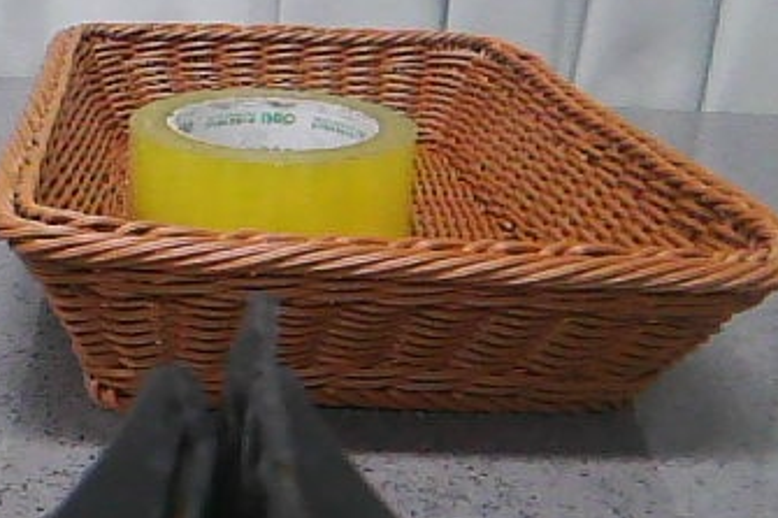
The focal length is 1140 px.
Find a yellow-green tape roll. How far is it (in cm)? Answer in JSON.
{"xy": [242, 159], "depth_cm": 38.9}
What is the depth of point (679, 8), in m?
0.796
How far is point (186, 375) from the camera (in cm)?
11.6
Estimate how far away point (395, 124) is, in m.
0.442
